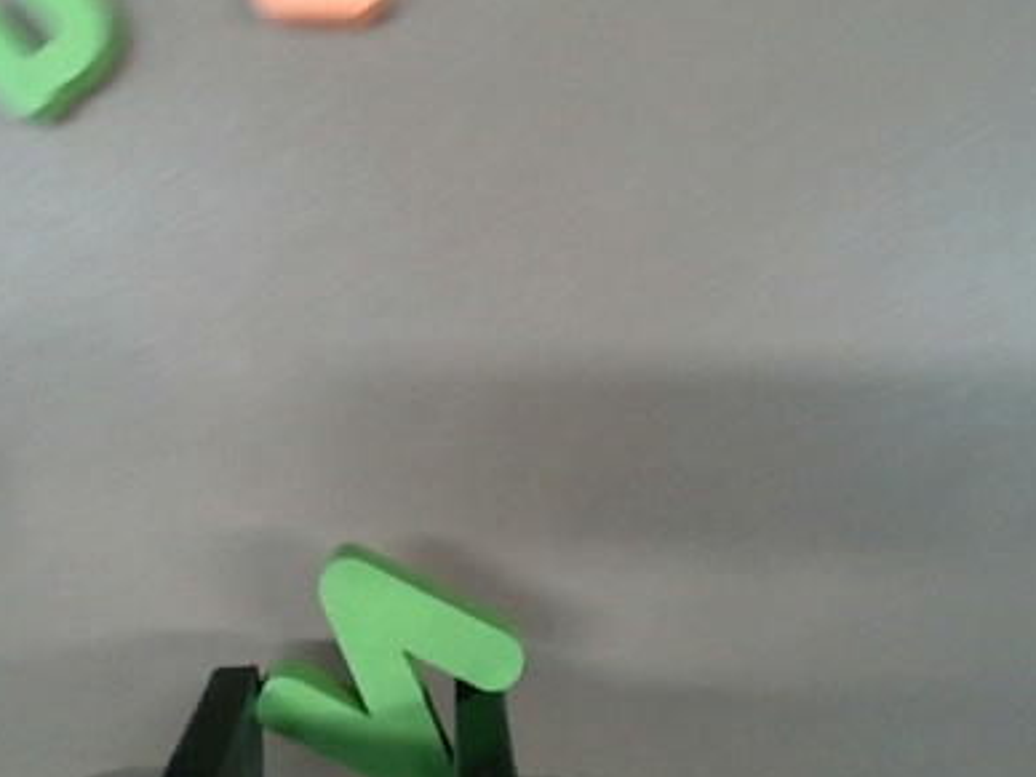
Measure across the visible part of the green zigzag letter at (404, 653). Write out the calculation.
Real size ≈ 3.0 cm
Edges: (347, 764), (440, 586)
Size in the image = √((440 − 347)² + (764 − 586)²) = 201 px
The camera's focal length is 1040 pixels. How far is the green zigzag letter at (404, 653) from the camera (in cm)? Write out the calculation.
Distance from the camera = focal length × real size / size in the image = 1040 × 3.0 / 201 = 15.5 cm
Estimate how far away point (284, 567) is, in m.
0.18
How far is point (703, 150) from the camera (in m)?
0.18
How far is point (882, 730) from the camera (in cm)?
18.0
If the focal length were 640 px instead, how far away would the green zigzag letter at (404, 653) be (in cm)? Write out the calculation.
Distance from the camera = focal length × real size / size in the image = 640 × 3.0 / 201 = 9.6 cm
